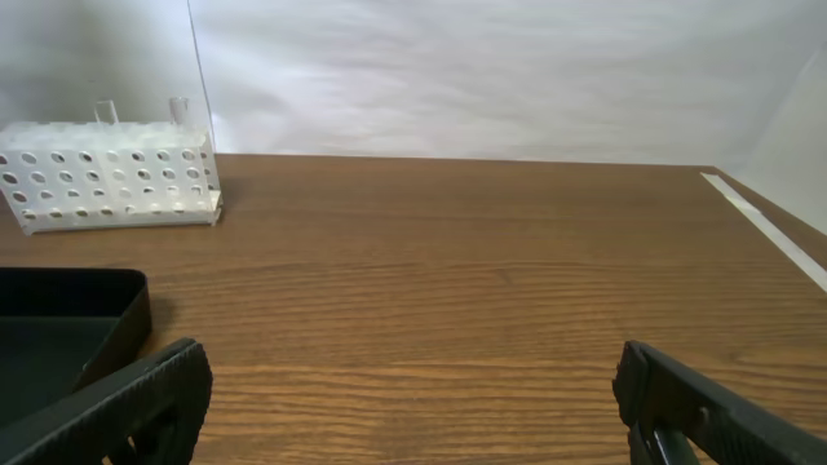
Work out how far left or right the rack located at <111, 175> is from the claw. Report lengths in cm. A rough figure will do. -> Roughly 31 centimetres left for the rack located at <111, 175>.
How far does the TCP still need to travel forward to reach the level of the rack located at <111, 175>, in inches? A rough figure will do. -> That'd be 11 inches.
